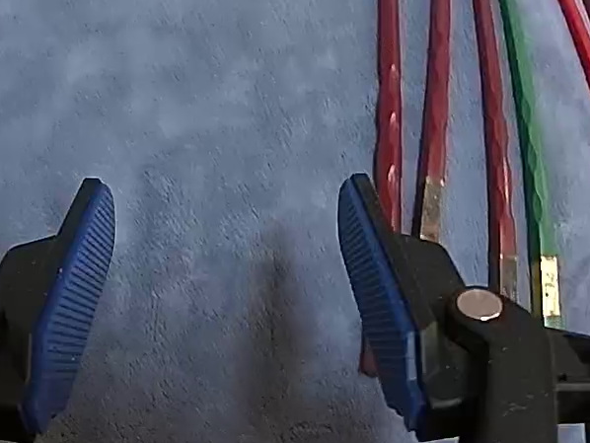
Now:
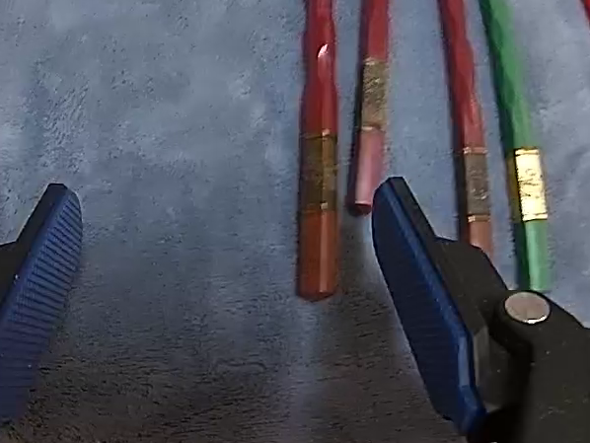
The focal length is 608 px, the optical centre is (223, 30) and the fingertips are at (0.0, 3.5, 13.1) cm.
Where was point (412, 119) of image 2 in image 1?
[459, 229]
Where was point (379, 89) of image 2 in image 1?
[435, 204]
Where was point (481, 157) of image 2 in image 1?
[512, 263]
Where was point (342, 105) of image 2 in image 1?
[404, 216]
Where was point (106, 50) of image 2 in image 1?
[209, 159]
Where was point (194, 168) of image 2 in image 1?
[282, 265]
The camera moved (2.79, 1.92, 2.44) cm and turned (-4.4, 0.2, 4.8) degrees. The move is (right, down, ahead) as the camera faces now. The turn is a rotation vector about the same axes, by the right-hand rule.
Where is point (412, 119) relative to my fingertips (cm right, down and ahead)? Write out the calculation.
Same point in image 1: (459, 229)
Lens distortion: too large to triangulate
Depth ≈ 15.3 cm
Right of the camera ≈ 5.0 cm
Down from the camera ≈ 2.3 cm
Offset = (right, down, depth) − fingertips = (5.0, 2.3, 15.3) − (0.0, 3.5, 13.1) = (5.0, -1.2, 2.2) cm
Between the fingers? no
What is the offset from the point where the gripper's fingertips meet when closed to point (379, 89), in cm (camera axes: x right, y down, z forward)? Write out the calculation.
Same point in image 1: (435, 204)
Lens distortion: too large to triangulate
Depth ≈ 15.3 cm
Right of the camera = (x − centre x) × depth / focal length = (379 − 223) × 15.3 / 608 = 3.9 cm
Down from the camera = (y − centre y) × depth / focal length = (89 − 30) × 15.3 / 608 = 1.5 cm
Offset = (right, down, depth) − fingertips = (3.9, 1.5, 15.3) − (0.0, 3.5, 13.1) = (3.9, -2.0, 2.2) cm
Between the fingers? no
